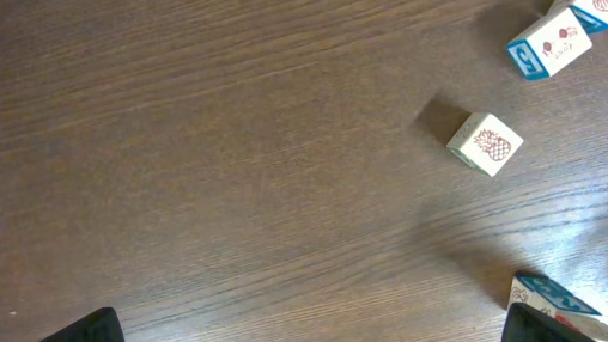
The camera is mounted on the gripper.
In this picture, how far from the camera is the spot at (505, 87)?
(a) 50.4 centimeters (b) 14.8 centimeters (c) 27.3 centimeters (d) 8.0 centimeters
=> (c) 27.3 centimeters
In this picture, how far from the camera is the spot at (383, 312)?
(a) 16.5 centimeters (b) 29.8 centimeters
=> (b) 29.8 centimeters
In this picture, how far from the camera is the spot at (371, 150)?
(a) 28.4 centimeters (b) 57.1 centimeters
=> (a) 28.4 centimeters
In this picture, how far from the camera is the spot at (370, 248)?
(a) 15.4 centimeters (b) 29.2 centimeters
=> (b) 29.2 centimeters
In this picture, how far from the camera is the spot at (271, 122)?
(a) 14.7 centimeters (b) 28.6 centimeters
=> (b) 28.6 centimeters
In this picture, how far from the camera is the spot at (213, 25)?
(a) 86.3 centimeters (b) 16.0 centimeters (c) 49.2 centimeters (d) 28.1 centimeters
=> (d) 28.1 centimeters
